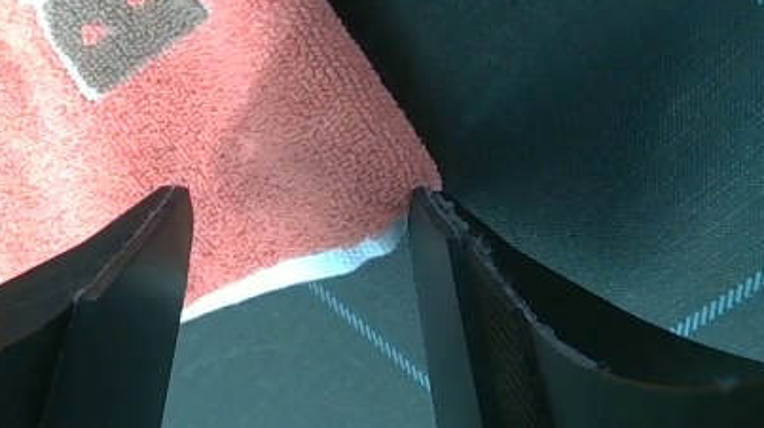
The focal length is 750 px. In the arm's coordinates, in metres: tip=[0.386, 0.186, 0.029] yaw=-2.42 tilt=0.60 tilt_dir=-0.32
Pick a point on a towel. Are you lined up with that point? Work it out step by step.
Towel: pixel (8, 0)
Spot straight below the gripper: (307, 191)
Error right in the picture ≈ -0.068 m
Error up in the picture ≈ 0.037 m
Picture right, in the arm's axes = (cos(yaw), sin(yaw)) = (cos(-2.42), sin(-2.42)) = (-0.751, -0.661)
Picture up, in the arm's axes = (-sin(yaw), cos(yaw)) = (0.661, -0.751)
Move = error right × picture right + error up × picture up = -0.068 × (-0.751, -0.661) + 0.037 × (0.661, -0.751) = (0.076, 0.017) m
New position = tip + move = (0.386, 0.186) + (0.076, 0.017) = (0.462, 0.203) m
Distance to move = √(0.076² + 0.017²) = 0.078 m
Lined up (within 0.02 m)? 0.078 ≥ 0.02, so no
